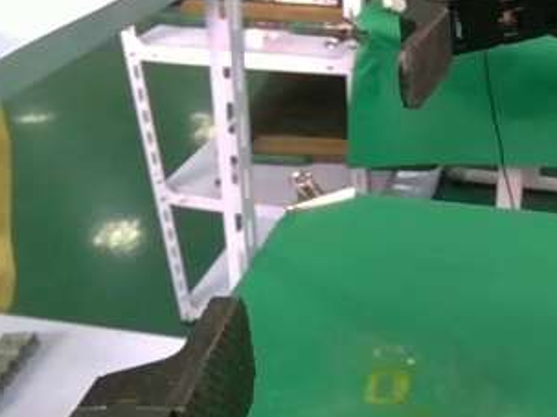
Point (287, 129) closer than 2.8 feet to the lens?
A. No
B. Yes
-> A. No
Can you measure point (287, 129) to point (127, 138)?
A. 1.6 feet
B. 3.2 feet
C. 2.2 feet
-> B. 3.2 feet
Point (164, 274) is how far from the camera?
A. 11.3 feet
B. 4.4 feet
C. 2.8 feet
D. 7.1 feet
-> D. 7.1 feet
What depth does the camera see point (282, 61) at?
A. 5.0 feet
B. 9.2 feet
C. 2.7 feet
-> A. 5.0 feet
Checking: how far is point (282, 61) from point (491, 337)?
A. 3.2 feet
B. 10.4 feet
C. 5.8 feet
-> A. 3.2 feet
